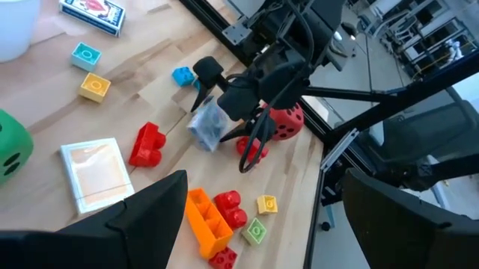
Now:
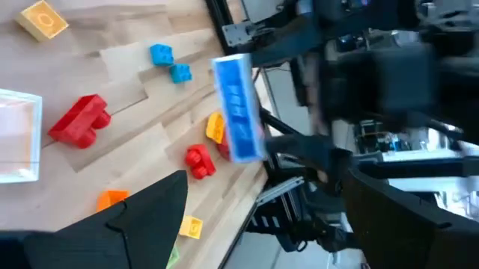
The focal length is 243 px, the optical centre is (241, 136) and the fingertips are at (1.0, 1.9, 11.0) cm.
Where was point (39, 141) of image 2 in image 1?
[125, 169]
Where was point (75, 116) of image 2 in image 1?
[140, 143]
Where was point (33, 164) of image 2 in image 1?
[127, 185]
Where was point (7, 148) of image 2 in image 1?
[108, 179]
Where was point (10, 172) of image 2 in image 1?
[116, 194]
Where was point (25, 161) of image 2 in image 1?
[122, 185]
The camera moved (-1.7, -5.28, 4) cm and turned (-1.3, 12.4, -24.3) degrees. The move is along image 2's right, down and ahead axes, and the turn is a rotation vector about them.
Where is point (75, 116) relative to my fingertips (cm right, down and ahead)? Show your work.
In image 1: (140, 143)
Lens distortion: small
With the camera's turn undone = (140, 143) rotated by (1.3, -12.4, 24.3) degrees = (81, 79)
Disparity in y = 79 − 116 = -37 px
Pixels from centre = 79 − 136 = -57 px
Depth = (focal length × move down − pixels from centre × move ahead) ÷ disparity = (243 × (-5.28) − (-57) × 4) ÷ (-37) = (-1283.04 − (-228)) ÷ (-37) = -1055.04 ÷ (-37) = 28.5 cm
Right of the camera ≈ -19.8 cm
Down from the camera ≈ -2.4 cm
Offset = (right, down, depth) − fingertips = (-19.8, -2.4, 28.5) − (1.0, 1.9, 11.0) = (-20.8, -4.3, 17.5) cm
If I closed now, would that point be between the fingertips? no
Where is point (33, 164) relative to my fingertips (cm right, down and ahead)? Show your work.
In image 1: (127, 185)
Lens distortion: small
With the camera's turn undone = (127, 185) rotated by (1.3, -12.4, 24.3) degrees = (45, 116)
Disparity in y = 116 − 164 = -48 px
Pixels from centre = 116 − 136 = -20 px
Depth = (focal length × move down − pixels from centre × move ahead) ÷ disparity = (243 × (-5.28) − (-20) × 4) ÷ (-48) = (-1283.04 − (-80)) ÷ (-48) = -1203.04 ÷ (-48) = 25.1 cm
Right of the camera ≈ -21.8 cm
Down from the camera ≈ 2.8 cm
Offset = (right, down, depth) − fingertips = (-21.8, 2.8, 25.1) − (1.0, 1.9, 11.0) = (-22.8, 0.9, 14.1) cm
If I closed now, would that point be between the fingertips? no
